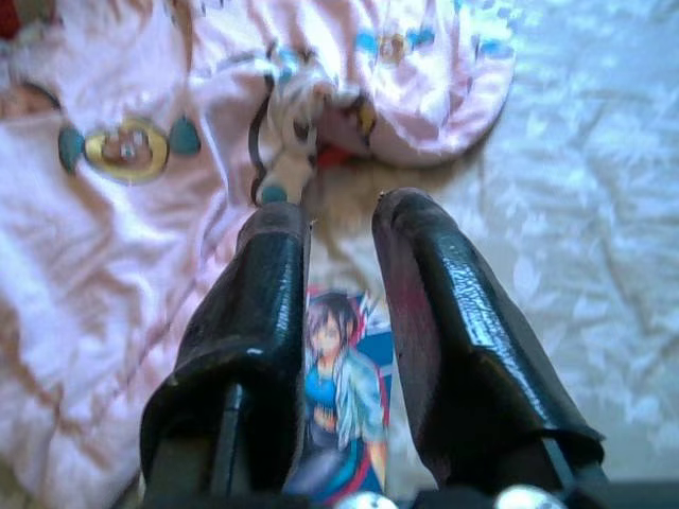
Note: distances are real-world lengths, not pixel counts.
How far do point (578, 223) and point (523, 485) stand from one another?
42.4 cm

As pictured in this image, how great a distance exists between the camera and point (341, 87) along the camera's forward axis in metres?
0.381

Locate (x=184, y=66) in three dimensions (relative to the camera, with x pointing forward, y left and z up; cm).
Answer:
(52.0, 18.8, 22.9)

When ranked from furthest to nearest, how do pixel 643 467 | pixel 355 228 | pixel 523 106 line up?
1. pixel 523 106
2. pixel 355 228
3. pixel 643 467

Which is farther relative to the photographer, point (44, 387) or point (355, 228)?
point (355, 228)

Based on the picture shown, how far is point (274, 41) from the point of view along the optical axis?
1.830 ft

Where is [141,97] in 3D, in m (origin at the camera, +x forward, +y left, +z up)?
(0.427, 0.198, 0.157)

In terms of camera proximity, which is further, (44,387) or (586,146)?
(586,146)

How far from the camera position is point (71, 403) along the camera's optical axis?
300 millimetres

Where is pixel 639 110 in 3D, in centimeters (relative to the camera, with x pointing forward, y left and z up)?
(51.9, -37.8, 17.5)

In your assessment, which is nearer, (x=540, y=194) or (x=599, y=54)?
(x=540, y=194)

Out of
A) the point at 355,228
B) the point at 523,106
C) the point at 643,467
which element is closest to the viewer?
the point at 643,467

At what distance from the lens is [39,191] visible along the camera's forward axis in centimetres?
37.1

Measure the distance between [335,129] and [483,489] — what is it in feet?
1.215

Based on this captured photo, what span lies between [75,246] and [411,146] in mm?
318

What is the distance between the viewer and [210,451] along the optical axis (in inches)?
2.54

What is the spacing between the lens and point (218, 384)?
0.069 meters

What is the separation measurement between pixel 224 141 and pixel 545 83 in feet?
1.395

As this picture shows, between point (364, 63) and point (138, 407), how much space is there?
1.459ft

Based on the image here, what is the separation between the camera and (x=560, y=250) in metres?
0.406

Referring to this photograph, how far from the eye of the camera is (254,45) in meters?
0.549

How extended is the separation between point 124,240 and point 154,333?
0.088 meters

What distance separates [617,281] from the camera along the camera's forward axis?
0.387 m
